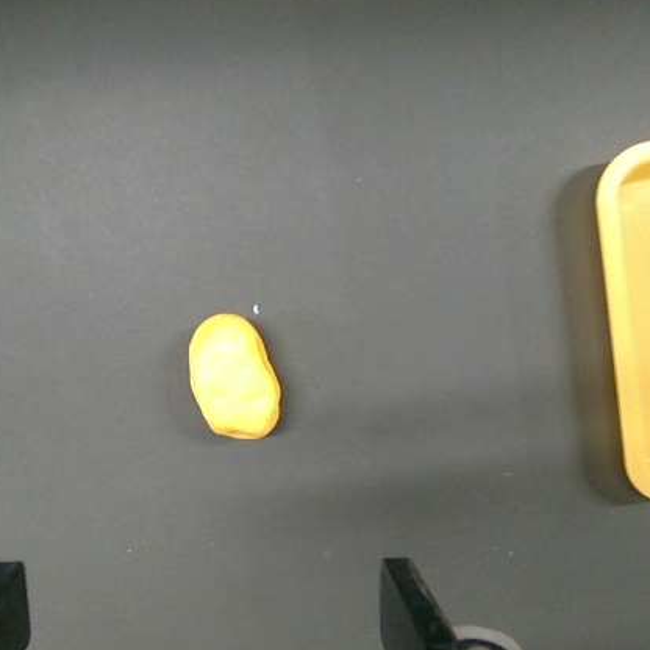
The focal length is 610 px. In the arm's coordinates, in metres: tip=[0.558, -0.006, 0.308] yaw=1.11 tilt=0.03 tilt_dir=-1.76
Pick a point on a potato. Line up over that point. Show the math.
Potato: pixel (235, 378)
Spot straight below the gripper: (239, 424)
Gap right in the image ~ -0.003 m
Gap up in the image ~ 0.032 m
Image right, in the arm's axes = (cos(yaw), sin(yaw)) = (cos(1.11), sin(1.11)) = (0.445, 0.896)
Image up, in the arm's axes = (-sin(yaw), cos(yaw)) = (-0.896, 0.445)
Move = gap right * image right + gap up * image up = -0.003 * (0.445, 0.896) + 0.032 * (-0.896, 0.445) = (-0.030, 0.012) m
Target = tip + move = (0.558, -0.006) + (-0.030, 0.012) = (0.528, 0.006) m
Length of the move = sqrt((-0.030)**2 + 0.012**2) = 0.032 m
Lined up to begin with (within 0.02 m)? 0.032 >= 0.02, so no
